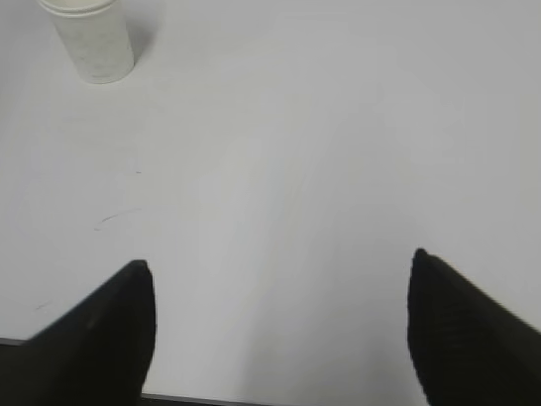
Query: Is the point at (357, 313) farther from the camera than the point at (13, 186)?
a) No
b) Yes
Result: a
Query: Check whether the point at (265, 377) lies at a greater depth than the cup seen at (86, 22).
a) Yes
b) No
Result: b
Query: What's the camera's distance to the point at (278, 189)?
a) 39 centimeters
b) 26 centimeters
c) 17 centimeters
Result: a
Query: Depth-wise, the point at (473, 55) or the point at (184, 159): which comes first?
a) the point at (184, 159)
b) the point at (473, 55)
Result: a
